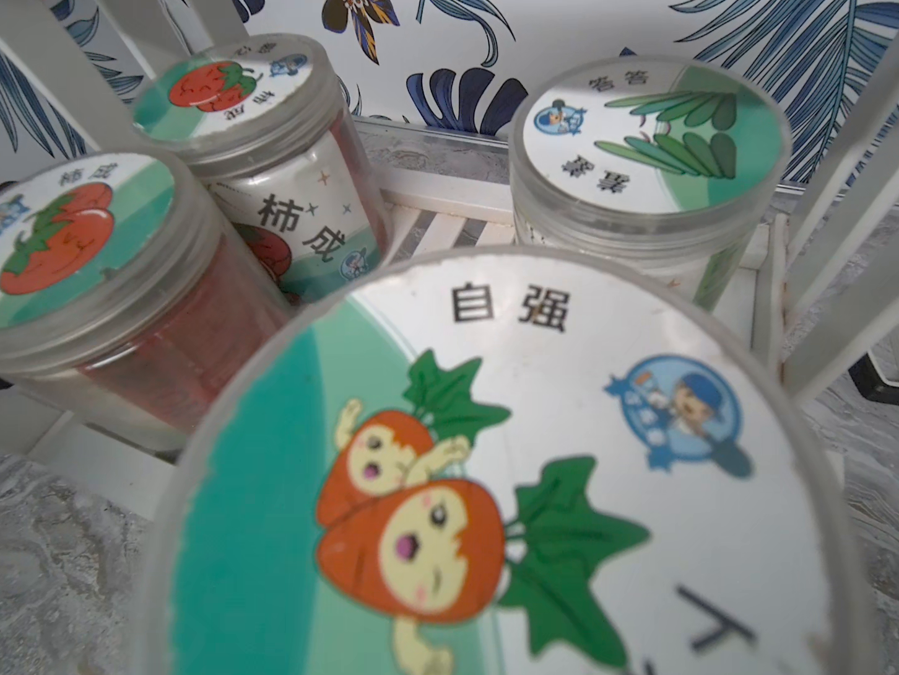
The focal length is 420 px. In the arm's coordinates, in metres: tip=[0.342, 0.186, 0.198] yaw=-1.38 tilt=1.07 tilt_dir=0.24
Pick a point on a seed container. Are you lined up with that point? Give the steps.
Seed container: pixel (507, 513)
Spot straight below the gripper: (506, 599)
Error right in the picture ≈ 0.003 m
Error up in the picture ≈ 0.006 m
Picture right, in the arm's axes = (cos(yaw), sin(yaw)) = (cos(-1.38), sin(-1.38)) = (0.190, -0.982)
Picture up, in the arm's axes = (-sin(yaw), cos(yaw)) = (0.982, 0.190)
Move = error right × picture right + error up × picture up = 0.003 × (0.190, -0.982) + 0.006 × (0.982, 0.190) = (0.006, -0.002) m
Goal = tip + move = (0.342, 0.186) + (0.006, -0.002) = (0.348, 0.184) m
Length of the move = √(0.006² + (-0.002)²) = 0.006 m
Lined up (within 0.02 m)? 0.006 < 0.02, so yes
